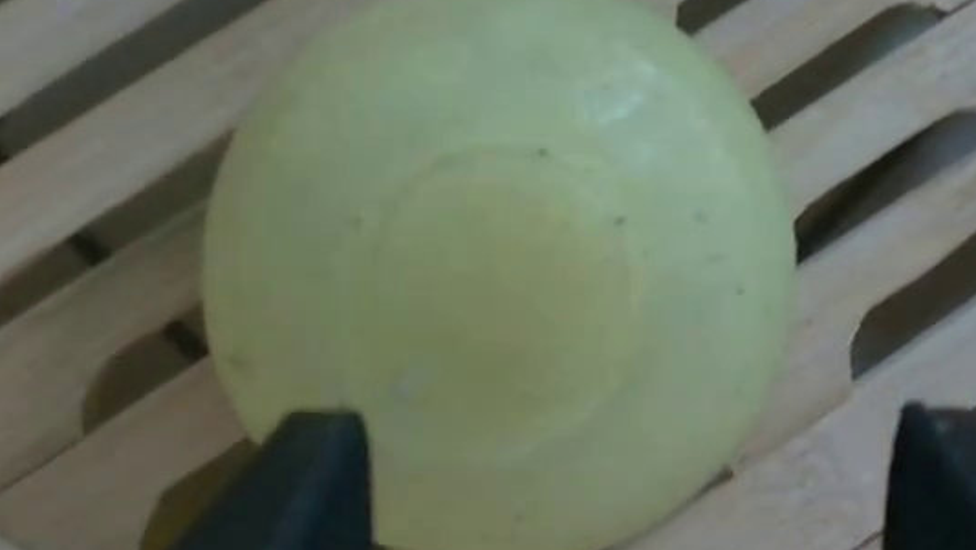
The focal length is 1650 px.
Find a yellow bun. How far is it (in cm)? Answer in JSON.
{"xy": [502, 215], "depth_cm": 14.4}
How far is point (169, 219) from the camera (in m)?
0.173
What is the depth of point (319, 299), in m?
0.143
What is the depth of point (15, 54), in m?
0.170
